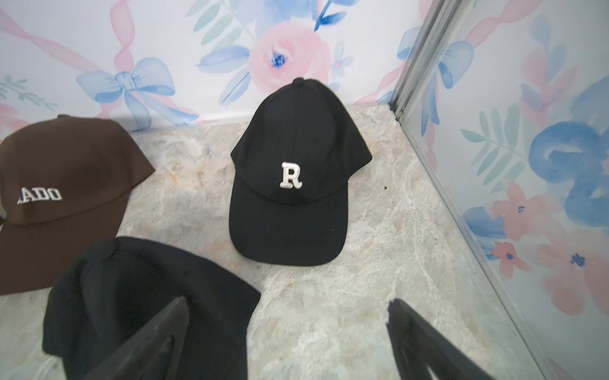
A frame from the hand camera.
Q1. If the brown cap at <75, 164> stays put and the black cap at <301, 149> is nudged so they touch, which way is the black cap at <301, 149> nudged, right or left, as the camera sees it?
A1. left

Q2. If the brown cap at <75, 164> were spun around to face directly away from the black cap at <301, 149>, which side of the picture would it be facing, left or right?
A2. left

